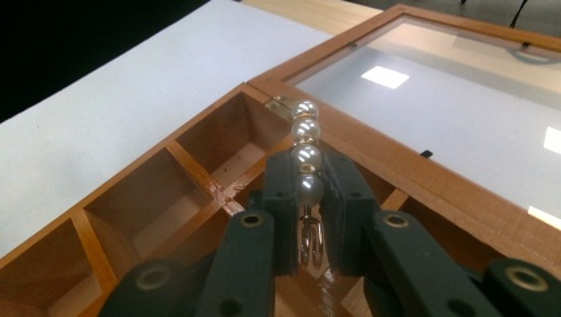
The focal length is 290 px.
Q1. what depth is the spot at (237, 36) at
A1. About 0.339 m

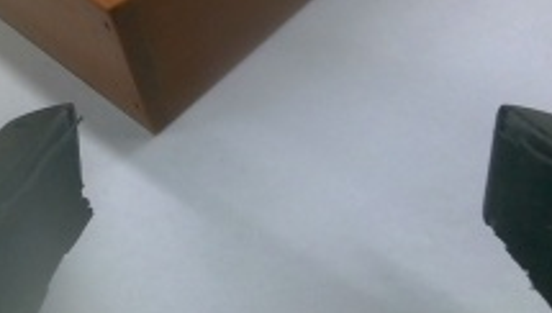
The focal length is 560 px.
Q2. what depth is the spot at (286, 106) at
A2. About 0.169 m

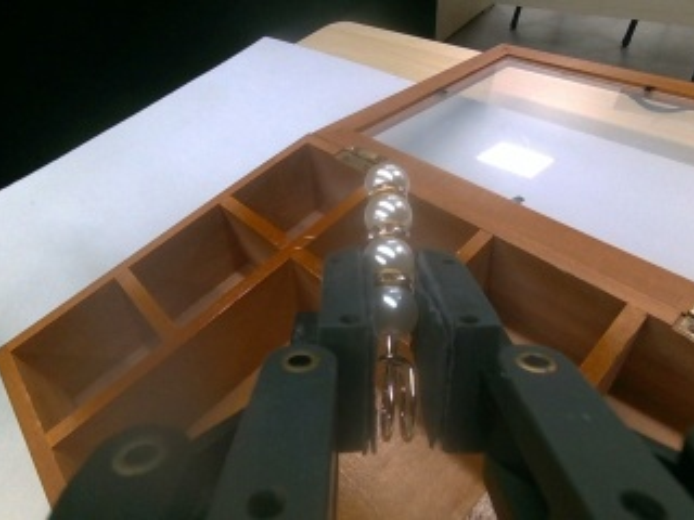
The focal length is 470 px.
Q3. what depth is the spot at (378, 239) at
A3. About 0.091 m

